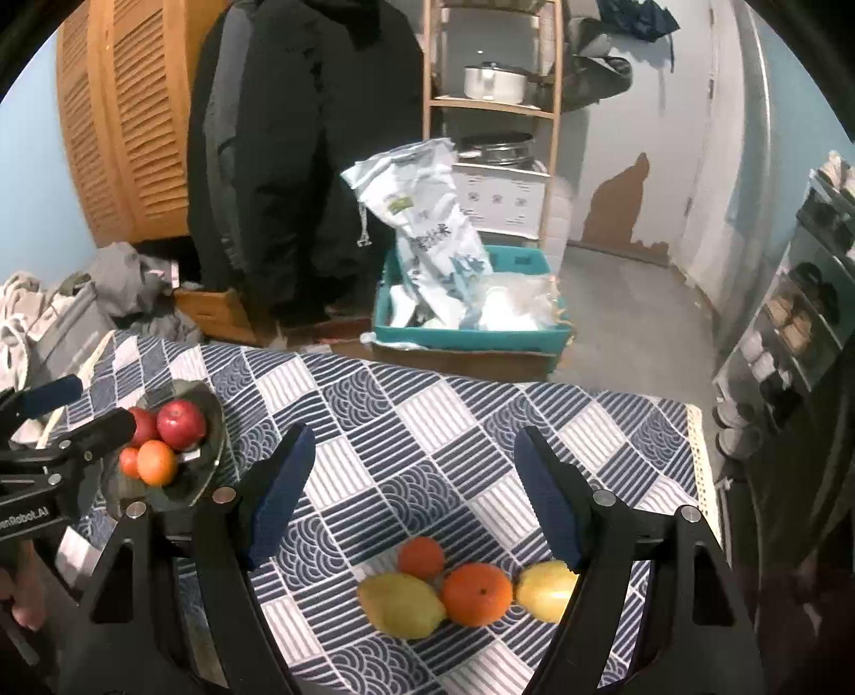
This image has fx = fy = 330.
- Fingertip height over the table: 25 centimetres.
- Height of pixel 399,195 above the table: 13 centimetres.
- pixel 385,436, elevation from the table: 0 centimetres.
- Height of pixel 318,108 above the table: 28 centimetres.
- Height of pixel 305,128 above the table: 25 centimetres.
